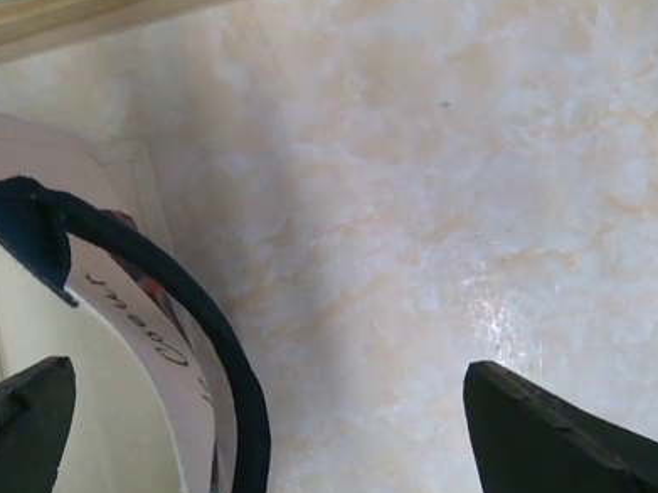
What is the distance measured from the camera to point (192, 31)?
42.8cm

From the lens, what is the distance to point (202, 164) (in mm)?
422

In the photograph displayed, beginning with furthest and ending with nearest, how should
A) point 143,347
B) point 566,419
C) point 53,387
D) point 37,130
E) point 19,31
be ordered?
point 19,31 > point 37,130 > point 143,347 > point 53,387 > point 566,419

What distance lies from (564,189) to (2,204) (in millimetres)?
330

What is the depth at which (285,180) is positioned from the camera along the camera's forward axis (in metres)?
0.419

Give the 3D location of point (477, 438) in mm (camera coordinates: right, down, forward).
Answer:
(32, 42, 144)

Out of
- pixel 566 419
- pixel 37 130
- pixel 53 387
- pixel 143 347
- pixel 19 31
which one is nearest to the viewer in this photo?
pixel 566 419

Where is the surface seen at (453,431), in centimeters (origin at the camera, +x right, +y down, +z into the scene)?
(7.6, 11.4, 40.4)

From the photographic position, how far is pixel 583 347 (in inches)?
15.87

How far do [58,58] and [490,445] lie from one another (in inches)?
15.79

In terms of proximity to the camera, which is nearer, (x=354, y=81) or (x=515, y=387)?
(x=515, y=387)

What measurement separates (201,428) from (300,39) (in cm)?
28.7

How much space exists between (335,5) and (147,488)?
33.0 cm

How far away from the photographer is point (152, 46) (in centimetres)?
42.8

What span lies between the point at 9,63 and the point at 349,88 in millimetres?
228

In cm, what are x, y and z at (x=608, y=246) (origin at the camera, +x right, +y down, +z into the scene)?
(16.7, 0.0, 40.6)

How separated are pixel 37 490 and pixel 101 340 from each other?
1.017 ft

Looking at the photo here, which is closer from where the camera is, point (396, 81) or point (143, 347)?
point (143, 347)

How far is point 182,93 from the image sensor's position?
42.6 cm

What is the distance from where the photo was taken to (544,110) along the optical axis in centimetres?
41.3

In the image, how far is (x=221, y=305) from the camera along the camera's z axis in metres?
0.416

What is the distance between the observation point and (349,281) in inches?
16.27

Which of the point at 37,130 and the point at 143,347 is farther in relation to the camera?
the point at 37,130
